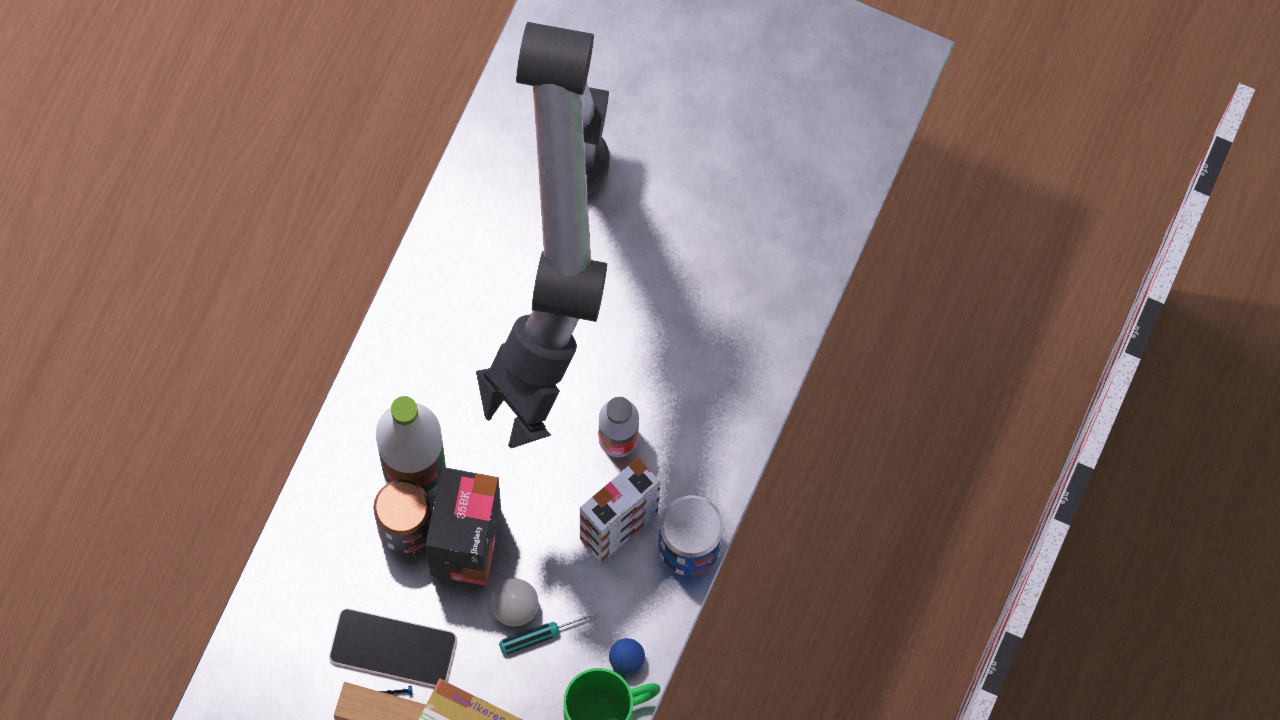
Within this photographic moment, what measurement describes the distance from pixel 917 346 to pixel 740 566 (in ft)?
1.299

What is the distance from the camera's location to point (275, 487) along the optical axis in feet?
17.511

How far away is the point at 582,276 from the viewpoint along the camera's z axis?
4181 millimetres

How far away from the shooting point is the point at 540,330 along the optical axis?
13.847 ft

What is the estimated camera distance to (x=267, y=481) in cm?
533.9

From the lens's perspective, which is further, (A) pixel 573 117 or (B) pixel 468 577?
(B) pixel 468 577

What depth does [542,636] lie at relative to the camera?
462.5 centimetres

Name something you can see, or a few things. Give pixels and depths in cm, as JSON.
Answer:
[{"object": "ball", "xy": [627, 656], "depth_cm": 459.4}, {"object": "can", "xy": [402, 517], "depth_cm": 455.2}]

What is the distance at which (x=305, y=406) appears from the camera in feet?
17.610

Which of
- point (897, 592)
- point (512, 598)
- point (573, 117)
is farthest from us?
point (897, 592)

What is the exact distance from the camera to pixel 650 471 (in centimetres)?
452.5

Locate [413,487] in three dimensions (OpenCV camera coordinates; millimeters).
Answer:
(-263, 148, 4562)

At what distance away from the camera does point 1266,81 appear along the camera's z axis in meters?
5.512

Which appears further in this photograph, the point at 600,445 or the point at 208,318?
the point at 208,318

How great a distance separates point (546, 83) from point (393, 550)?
77.1 cm

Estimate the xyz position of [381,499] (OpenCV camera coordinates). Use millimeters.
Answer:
(-300, 162, 4558)

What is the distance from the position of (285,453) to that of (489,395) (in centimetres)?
108.3

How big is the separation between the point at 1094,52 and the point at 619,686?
1412 mm
